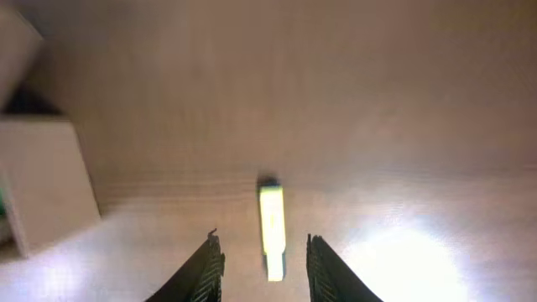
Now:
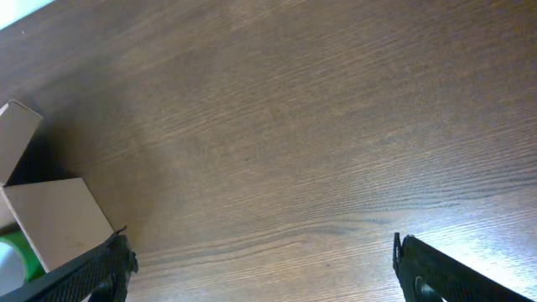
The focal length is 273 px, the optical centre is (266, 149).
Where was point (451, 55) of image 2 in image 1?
[466, 48]
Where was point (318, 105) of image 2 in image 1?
[334, 67]
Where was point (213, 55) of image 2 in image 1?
out of view
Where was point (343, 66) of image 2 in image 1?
[366, 35]
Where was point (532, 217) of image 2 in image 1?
[493, 207]
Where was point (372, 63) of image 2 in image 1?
[394, 38]
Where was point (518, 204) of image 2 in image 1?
[486, 194]
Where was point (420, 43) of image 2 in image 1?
[442, 29]
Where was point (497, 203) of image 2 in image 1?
[470, 190]
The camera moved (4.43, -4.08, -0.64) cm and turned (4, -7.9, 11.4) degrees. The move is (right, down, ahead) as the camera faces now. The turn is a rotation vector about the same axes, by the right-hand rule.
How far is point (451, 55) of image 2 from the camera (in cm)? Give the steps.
Match in image 1: (466, 48)
Lens distortion: small
With the camera's turn undone = (466, 48) rotated by (-4, 7.9, -11.4) degrees = (498, 15)
Disparity in x = 498 - 451 = 47 px
Pixels from centre = 498 - 266 = 232 px
Depth = (focal length * move right - pixels from centre * move ahead) / disparity = (273 * 4.43 - 232 * (-0.64)) / 47 = (1209.39 - (-148.48)) / 47 = 1357.87 / 47 = 28.9 cm
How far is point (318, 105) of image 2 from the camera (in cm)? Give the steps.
Match in image 1: (334, 67)
Lens distortion: small
With the camera's turn undone = (334, 67) rotated by (-4, 7.9, -11.4) degrees = (357, 69)
Disparity in x = 357 - 318 = 39 px
Pixels from centre = 357 - 266 = 91 px
Depth = (focal length * move right - pixels from centre * move ahead) / disparity = (273 * 4.43 - 91 * (-0.64)) / 39 = (1209.39 - (-58.24)) / 39 = 1267.63 / 39 = 32.5 cm
